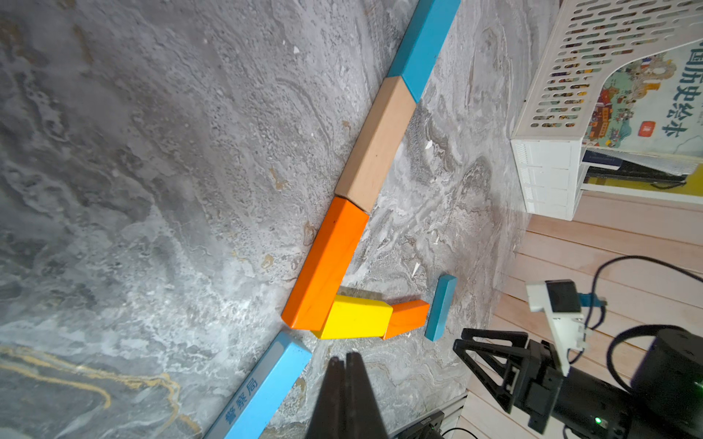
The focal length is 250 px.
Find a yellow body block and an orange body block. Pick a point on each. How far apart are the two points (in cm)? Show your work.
Yellow body block: at (357, 317), depth ≈ 20.8 cm
Orange body block: at (326, 266), depth ≈ 17.0 cm
Difference in the image plane ≈ 5.3 cm
Depth difference = 20.8 − 17.0 = 3.8 cm
Distance = √(difference in the image plane² + depth difference²) = √(5.3² + 3.8²) = 6.5 cm
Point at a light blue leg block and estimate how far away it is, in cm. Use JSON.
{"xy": [245, 416], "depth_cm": 15.5}
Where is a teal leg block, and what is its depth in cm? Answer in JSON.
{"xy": [433, 17], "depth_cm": 18.2}
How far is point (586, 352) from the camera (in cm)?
57.6
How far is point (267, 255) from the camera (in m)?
0.15
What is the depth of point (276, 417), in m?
0.19
